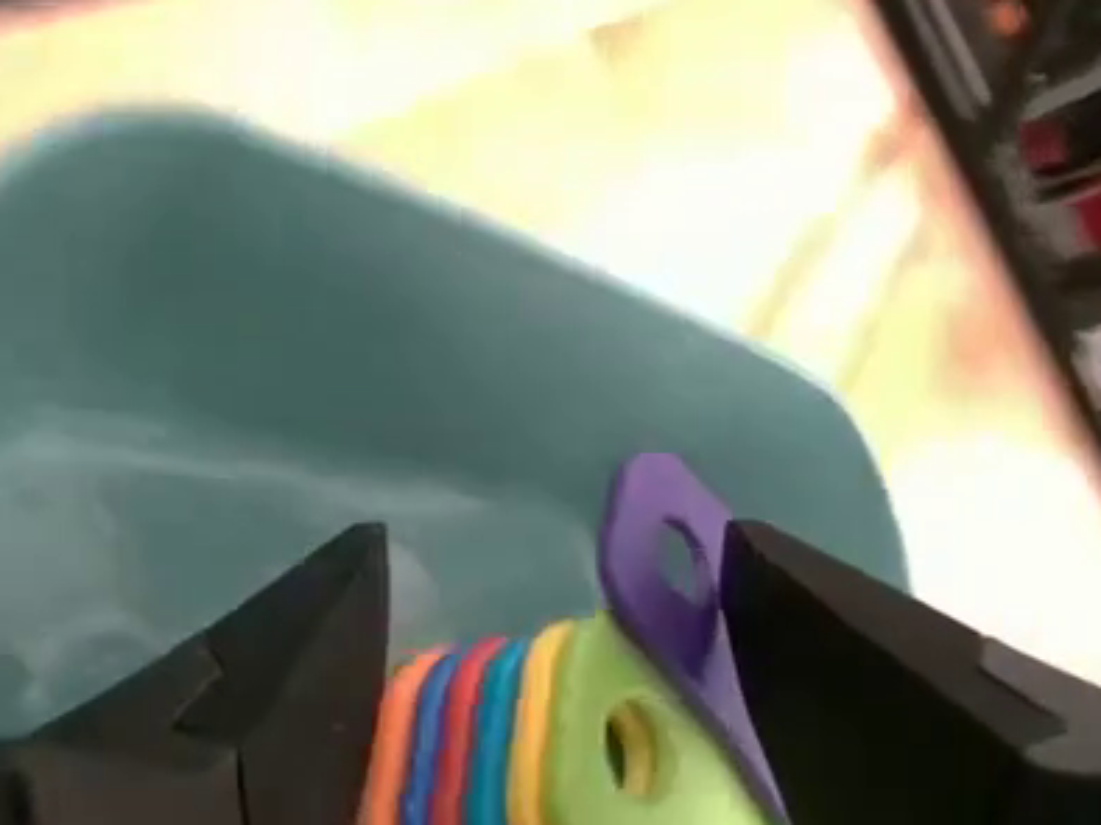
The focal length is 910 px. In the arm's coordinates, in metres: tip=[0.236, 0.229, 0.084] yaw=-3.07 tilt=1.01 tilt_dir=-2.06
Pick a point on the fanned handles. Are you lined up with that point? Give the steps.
Fanned handles: pixel (529, 731)
Spot straight below the gripper: (551, 554)
Error right in the picture ≈ -0.002 m
Error up in the picture ≈ -0.021 m
Picture right, in the arm's axes = (cos(yaw), sin(yaw)) = (cos(-3.07), sin(-3.07)) = (-0.997, -0.072)
Picture up, in the arm's axes = (-sin(yaw), cos(yaw)) = (0.072, -0.997)
Move = error right × picture right + error up × picture up = -0.002 × (-0.997, -0.072) + (-0.021) × (0.072, -0.997) = (0.000, 0.021) m
Goal = tip + move = (0.236, 0.229) + (0.000, 0.021) = (0.236, 0.250) m
Distance to move = √(0.000² + 0.021²) = 0.021 m
Lined up (within 0.02 m)? 0.021 ≥ 0.02, so no
